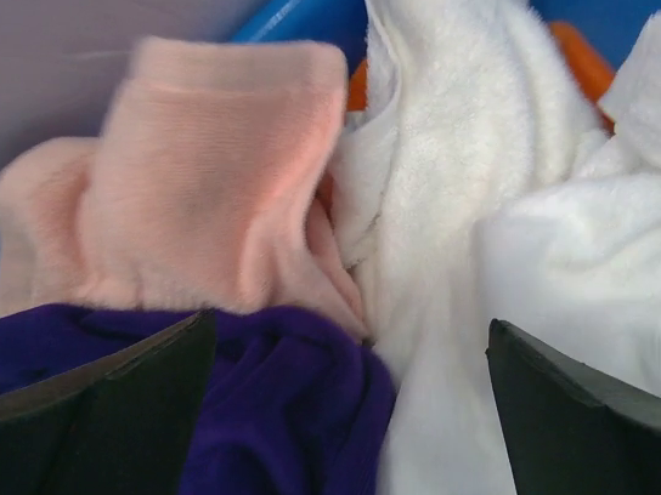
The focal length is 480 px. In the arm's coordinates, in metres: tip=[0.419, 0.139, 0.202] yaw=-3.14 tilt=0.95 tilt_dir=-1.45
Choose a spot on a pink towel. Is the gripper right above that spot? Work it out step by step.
Pink towel: at (188, 208)
Where the gripper would land: (382, 319)
Offset right in the image ≈ -0.060 m
Offset up in the image ≈ 0.040 m
Image right, in the arm's axes = (cos(yaw), sin(yaw)) = (cos(-3.14), sin(-3.14)) = (-1.000, -0.002)
Image up, in the arm's axes = (-sin(yaw), cos(yaw)) = (0.002, -1.000)
Move = offset right × image right + offset up × image up = -0.060 × (-1.000, -0.002) + 0.040 × (0.002, -1.000) = (0.060, -0.040) m
Goal = tip + move = (0.419, 0.139) + (0.060, -0.040) = (0.479, 0.099) m
Distance to move = √(0.060² + (-0.040)²) = 0.072 m
Lined up (within 0.02 m)? 0.072 ≥ 0.02, so no
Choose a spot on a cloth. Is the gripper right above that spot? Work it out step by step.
Cloth: at (280, 474)
Where the gripper would land: (382, 319)
Offset right in the image ≈ -0.030 m
Offset up in the image ≈ -0.056 m
Image right, in the arm's axes = (cos(yaw), sin(yaw)) = (cos(-3.14), sin(-3.14)) = (-1.000, -0.002)
Image up, in the arm's axes = (-sin(yaw), cos(yaw)) = (0.002, -1.000)
Move = offset right × image right + offset up × image up = -0.030 × (-1.000, -0.002) + (-0.056) × (0.002, -1.000) = (0.030, 0.056) m
Goal = tip + move = (0.419, 0.139) + (0.030, 0.056) = (0.449, 0.195) m
Distance to move = √(0.030² + 0.056²) = 0.064 m
Lined up (within 0.02 m)? 0.064 ≥ 0.02, so no
